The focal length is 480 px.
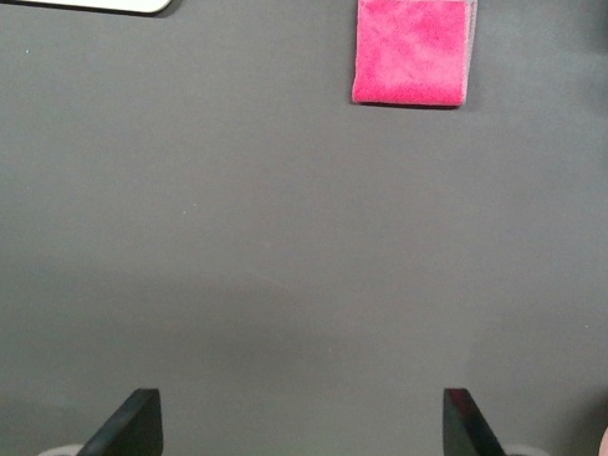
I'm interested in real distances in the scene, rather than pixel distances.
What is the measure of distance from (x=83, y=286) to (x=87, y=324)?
53 millimetres

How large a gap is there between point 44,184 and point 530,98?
23.39 inches

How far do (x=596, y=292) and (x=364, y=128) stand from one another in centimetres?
32.0

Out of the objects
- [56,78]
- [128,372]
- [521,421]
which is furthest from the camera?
[128,372]

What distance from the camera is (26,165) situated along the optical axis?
0.629 m

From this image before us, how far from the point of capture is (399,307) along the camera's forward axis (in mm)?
569

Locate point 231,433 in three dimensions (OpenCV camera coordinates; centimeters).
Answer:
(-9.5, 27.2, 63.6)

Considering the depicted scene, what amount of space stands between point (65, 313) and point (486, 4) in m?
0.639

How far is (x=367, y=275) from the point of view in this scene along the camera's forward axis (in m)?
0.570

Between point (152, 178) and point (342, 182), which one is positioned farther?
point (152, 178)

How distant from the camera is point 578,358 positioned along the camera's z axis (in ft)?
1.766

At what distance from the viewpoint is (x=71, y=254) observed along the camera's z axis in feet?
2.089

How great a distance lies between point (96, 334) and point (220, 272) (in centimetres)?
19.9

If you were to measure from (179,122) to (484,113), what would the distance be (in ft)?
1.151

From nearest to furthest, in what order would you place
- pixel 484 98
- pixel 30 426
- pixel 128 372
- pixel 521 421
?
1. pixel 484 98
2. pixel 521 421
3. pixel 128 372
4. pixel 30 426

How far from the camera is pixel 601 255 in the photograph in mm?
517

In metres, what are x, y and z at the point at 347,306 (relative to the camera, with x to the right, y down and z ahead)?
(0.053, 0.095, 0.580)

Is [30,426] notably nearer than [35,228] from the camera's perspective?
No

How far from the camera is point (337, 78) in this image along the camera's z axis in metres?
0.541

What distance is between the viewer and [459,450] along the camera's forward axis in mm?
127

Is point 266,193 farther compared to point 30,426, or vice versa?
point 30,426

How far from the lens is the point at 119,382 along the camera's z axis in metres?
0.655

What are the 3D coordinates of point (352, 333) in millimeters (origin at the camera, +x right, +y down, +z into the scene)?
(60, 129, 584)
